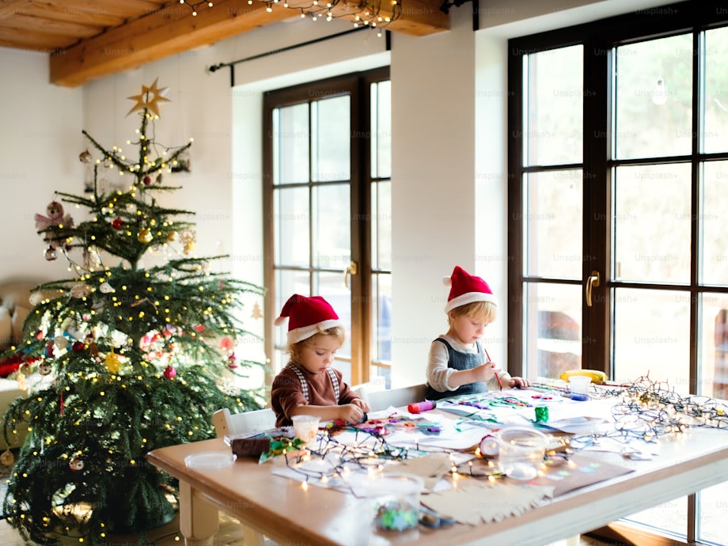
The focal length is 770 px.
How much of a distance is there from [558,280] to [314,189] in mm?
1761

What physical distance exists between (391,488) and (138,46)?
12.7ft

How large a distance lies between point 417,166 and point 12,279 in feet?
11.7

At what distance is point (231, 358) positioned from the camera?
3567 mm

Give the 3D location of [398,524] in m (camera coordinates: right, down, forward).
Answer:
(0.06, 0.47, 1.44)

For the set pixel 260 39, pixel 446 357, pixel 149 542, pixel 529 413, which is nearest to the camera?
pixel 529 413

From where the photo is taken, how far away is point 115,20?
4807mm

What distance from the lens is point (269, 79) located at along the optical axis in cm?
448

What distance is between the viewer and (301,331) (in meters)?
2.43

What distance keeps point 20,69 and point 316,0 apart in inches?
143

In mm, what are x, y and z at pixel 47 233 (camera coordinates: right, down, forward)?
(-1408, -178, 3433)

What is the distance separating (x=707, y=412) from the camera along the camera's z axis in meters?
2.25

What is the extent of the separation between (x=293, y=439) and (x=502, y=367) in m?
1.80

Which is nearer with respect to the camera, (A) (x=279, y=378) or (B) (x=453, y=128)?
(A) (x=279, y=378)

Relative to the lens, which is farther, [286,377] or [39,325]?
[39,325]

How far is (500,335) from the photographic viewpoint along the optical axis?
3.54m

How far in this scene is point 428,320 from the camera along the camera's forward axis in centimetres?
363

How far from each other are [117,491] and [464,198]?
1915 mm

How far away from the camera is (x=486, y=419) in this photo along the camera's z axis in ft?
7.24

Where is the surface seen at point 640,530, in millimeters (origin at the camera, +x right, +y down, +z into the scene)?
(1114, 1038, 3120)

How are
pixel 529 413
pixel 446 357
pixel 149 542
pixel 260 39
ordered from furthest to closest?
pixel 260 39 → pixel 149 542 → pixel 446 357 → pixel 529 413

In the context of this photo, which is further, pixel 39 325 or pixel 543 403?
pixel 39 325

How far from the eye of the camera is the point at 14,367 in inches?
189
